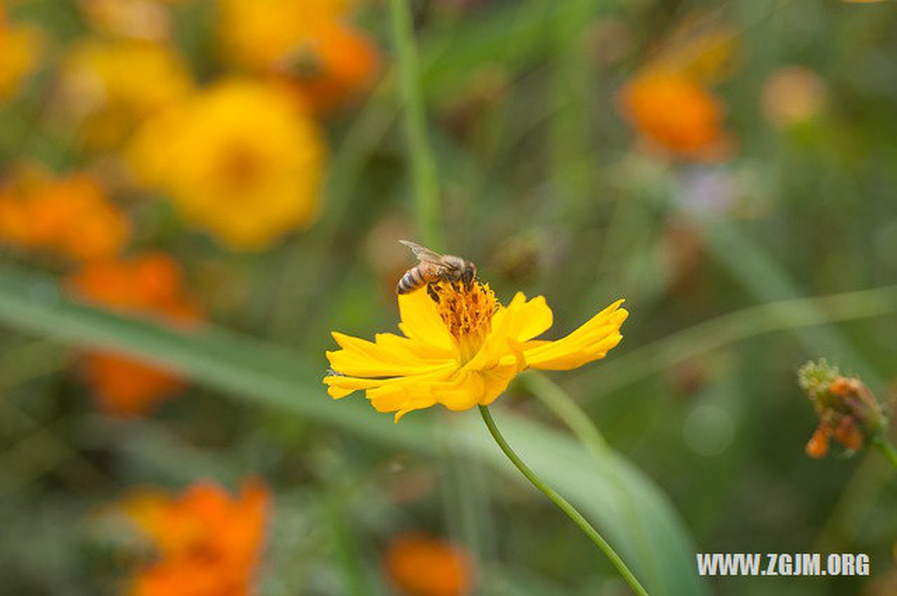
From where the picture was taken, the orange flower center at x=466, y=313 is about 325 millimeters away.
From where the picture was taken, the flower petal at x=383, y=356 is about 294 millimeters away.
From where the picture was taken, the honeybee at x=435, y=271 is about 340 millimeters away.
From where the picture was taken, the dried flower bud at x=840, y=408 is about 301 millimeters away.
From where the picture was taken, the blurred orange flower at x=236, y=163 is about 623 millimeters away.
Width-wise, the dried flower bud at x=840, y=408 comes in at 13 millimeters.
